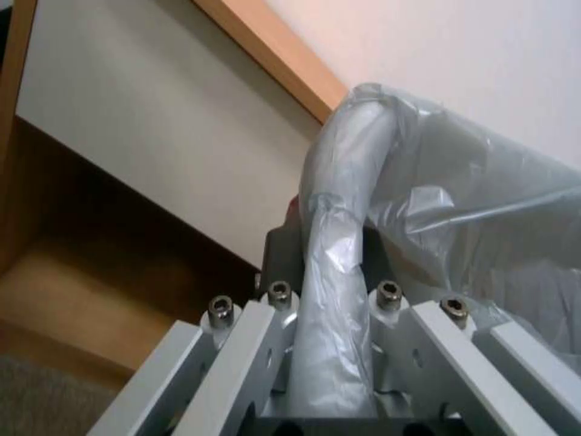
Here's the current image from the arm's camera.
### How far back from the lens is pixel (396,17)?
The picture puts pixel (396,17) at a depth of 550 millimetres.

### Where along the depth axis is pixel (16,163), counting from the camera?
The distance from the camera to pixel (16,163) is 277 millimetres.

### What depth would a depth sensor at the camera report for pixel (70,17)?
Pixel (70,17) appears at a camera distance of 212 millimetres.

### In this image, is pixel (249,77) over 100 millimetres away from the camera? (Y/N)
Y

